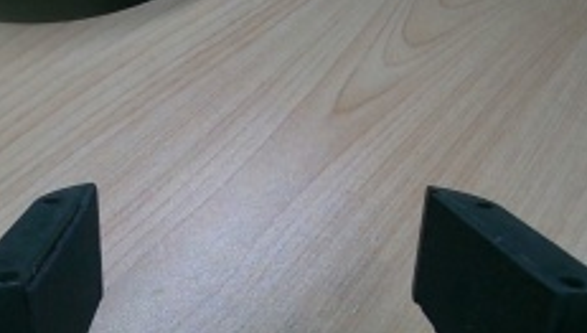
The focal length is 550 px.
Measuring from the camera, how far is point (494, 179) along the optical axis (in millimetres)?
171

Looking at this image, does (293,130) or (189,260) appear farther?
(293,130)

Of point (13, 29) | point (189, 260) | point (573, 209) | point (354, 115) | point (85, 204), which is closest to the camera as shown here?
point (85, 204)

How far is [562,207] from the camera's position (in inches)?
6.52

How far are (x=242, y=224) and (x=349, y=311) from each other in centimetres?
3.7

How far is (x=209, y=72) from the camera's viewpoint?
0.196 meters

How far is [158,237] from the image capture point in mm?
148

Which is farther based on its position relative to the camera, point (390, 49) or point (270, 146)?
point (390, 49)

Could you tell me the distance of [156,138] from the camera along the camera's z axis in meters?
0.173

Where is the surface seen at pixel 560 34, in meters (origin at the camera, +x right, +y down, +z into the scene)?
(0.095, -0.048, 0.220)

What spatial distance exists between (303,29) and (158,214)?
0.100 m

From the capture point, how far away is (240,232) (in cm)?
15.1

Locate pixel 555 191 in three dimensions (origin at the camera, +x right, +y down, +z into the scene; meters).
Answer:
(0.073, 0.008, 0.169)

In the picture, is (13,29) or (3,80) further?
(13,29)

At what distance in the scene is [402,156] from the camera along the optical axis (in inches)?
6.88

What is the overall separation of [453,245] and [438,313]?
1.3cm

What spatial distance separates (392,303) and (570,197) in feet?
0.211

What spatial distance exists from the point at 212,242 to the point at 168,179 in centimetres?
2.7

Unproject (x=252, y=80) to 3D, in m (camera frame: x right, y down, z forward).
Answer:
(-0.015, -0.030, 0.194)

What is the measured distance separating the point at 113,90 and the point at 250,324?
0.325 feet

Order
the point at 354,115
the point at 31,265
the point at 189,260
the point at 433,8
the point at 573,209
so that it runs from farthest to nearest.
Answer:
the point at 433,8, the point at 354,115, the point at 573,209, the point at 189,260, the point at 31,265

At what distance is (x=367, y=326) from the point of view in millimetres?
136

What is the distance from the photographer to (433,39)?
21.5cm
